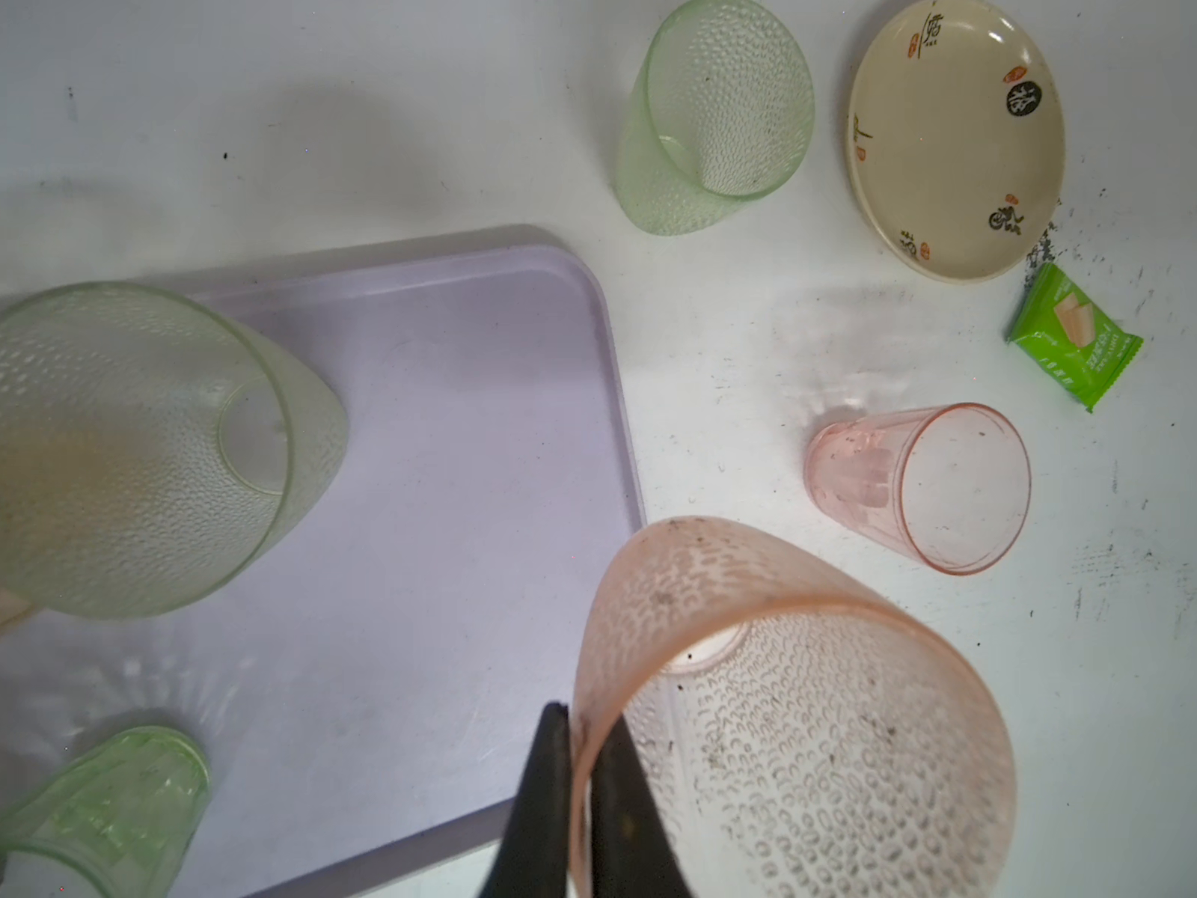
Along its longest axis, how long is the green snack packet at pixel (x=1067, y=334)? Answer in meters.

I make the green snack packet at pixel (x=1067, y=334) about 0.078 m.

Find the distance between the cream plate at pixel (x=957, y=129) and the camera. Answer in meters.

Around 0.308 m.

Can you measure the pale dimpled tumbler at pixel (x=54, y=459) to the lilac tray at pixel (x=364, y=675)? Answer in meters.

approx 0.155 m

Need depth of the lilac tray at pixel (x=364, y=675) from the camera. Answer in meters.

Close to 0.247 m.

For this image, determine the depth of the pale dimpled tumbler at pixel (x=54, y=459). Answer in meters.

Around 0.140 m.

